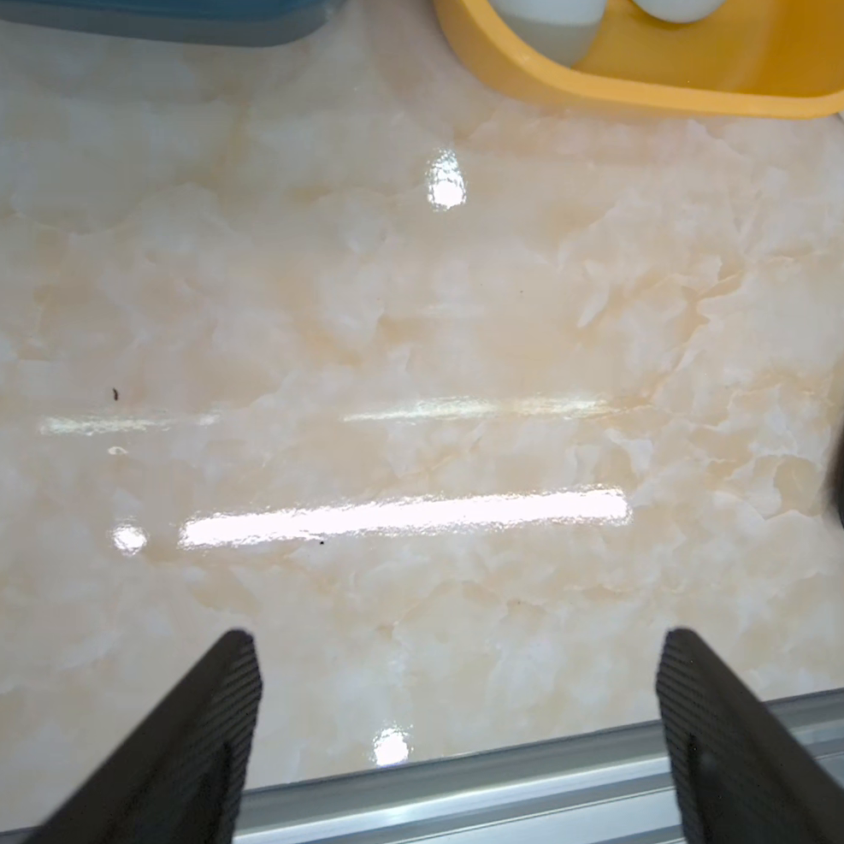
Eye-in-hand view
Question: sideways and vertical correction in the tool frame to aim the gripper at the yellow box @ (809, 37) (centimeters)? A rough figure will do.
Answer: Move 13 centimeters right and 9 centimeters up.

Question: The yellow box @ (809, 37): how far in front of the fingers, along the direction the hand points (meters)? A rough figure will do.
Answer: 0.18 meters along the approach axis.

